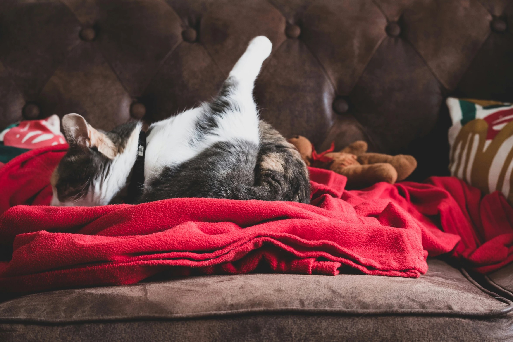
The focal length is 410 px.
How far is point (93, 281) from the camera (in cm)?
43.6
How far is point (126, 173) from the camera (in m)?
0.631
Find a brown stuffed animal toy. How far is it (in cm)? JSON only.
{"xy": [357, 163], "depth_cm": 78.3}
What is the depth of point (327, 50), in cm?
85.0
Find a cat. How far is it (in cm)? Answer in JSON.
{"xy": [186, 153], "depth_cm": 61.4}
